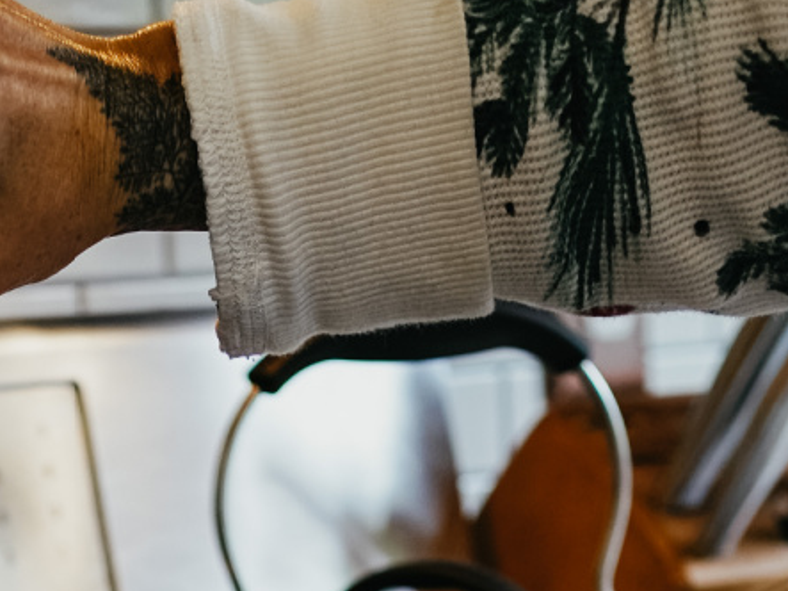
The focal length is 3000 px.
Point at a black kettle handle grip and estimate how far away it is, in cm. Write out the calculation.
Position in the image: (434, 344)
Endpoints: (248, 372), (584, 339)
Span in the image = sqrt((584 - 248)^2 + (372 - 339)^2) = 338 px
Actual span ≈ 11.3 cm
Depth = focal length * actual span / span in the image = 3000 * 11.3 / 338 = 100.3 cm
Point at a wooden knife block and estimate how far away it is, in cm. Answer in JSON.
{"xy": [660, 565], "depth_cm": 115.0}
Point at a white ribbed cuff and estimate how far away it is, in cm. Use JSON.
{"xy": [337, 157], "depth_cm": 81.5}
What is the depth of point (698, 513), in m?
1.164
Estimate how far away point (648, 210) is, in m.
0.808
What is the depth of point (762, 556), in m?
1.162
